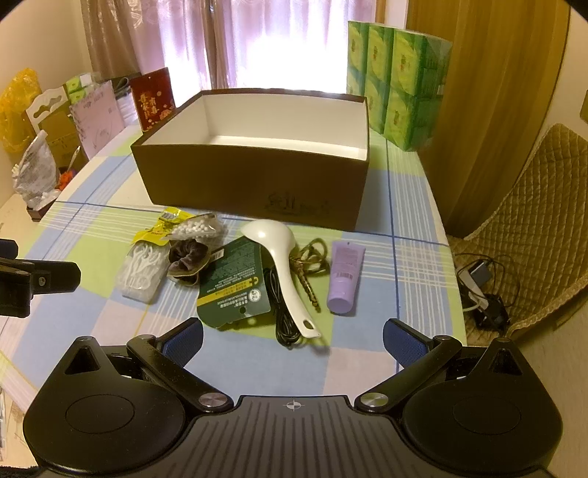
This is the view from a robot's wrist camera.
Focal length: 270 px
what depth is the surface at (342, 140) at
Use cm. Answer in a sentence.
The range from the camera to the surface at (342, 140) is 52.0 centimetres.
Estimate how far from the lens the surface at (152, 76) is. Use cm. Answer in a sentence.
The surface at (152, 76) lies at roughly 49.3 centimetres from the camera.
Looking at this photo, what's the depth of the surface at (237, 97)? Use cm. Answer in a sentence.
The camera sees the surface at (237, 97) at a depth of 48.7 centimetres.
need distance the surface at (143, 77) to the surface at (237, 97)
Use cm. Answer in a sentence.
The direct distance between the surface at (143, 77) and the surface at (237, 97) works out to 26.6 centimetres.
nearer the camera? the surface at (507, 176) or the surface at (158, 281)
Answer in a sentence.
Depth-wise, of the surface at (507, 176) and the surface at (158, 281), the nearer is the surface at (158, 281).
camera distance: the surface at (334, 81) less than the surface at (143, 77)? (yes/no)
No.
